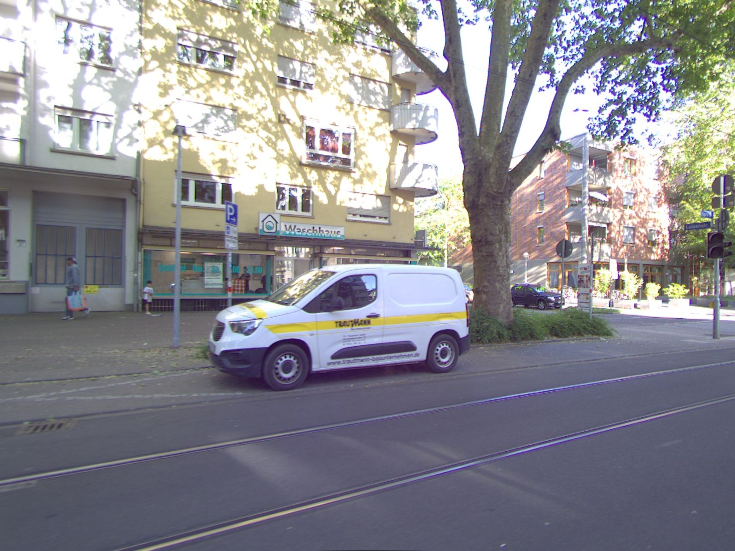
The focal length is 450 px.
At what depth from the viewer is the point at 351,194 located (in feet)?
71.3

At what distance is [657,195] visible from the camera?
42.9m

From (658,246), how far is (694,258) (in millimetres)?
3221

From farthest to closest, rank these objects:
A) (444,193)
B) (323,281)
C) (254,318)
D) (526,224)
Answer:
(444,193)
(526,224)
(323,281)
(254,318)

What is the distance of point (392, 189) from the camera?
74.6ft

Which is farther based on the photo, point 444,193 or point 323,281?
point 444,193

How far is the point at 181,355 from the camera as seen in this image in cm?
885

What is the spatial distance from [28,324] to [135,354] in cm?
622

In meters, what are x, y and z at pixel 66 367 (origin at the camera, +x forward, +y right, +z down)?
(7.57, -4.99, 1.47)

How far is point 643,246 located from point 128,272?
141 feet

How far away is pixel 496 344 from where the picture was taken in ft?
34.9

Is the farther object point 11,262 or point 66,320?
point 11,262

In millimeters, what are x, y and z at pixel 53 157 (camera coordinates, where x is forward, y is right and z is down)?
(16216, -11098, -4025)

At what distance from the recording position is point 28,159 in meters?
15.8

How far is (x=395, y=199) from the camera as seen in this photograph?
898 inches

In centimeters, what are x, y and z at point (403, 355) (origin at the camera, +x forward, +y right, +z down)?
(734, 59, 124)

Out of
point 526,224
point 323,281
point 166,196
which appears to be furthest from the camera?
point 526,224

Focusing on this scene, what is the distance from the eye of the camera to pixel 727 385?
6.57 m

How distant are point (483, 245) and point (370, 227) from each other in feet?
37.1

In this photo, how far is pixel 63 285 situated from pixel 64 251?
1150mm

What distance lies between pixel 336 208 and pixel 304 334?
15.2 meters

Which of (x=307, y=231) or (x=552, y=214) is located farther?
(x=552, y=214)

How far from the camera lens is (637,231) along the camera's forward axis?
41481 millimetres
